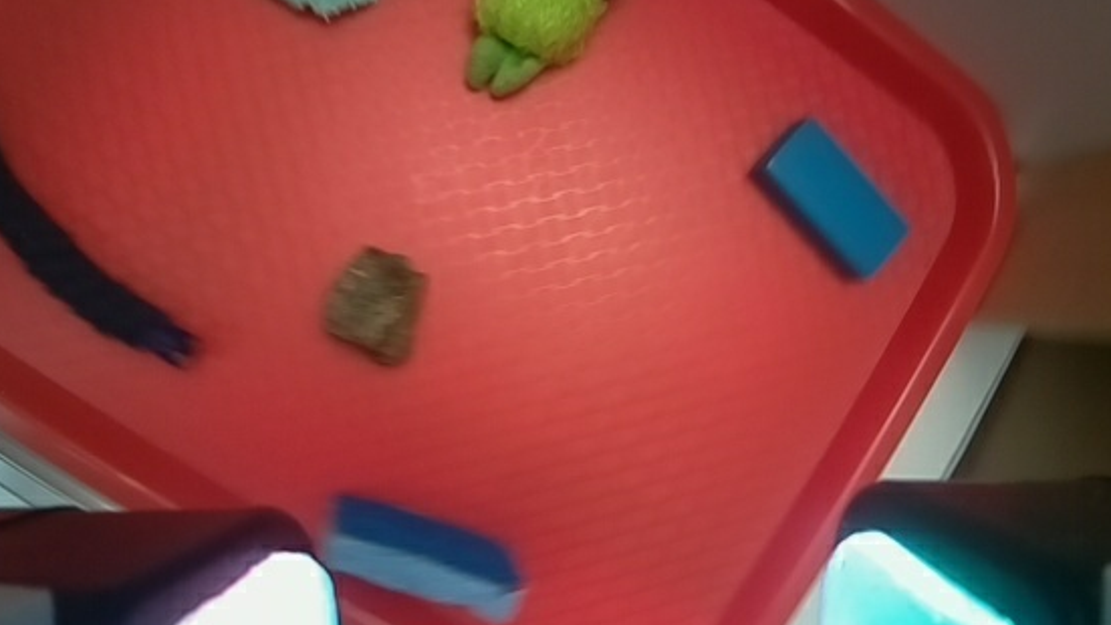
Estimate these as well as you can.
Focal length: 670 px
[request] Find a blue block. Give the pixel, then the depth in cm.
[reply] column 831, row 198, 27 cm
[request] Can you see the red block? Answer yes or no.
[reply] No.
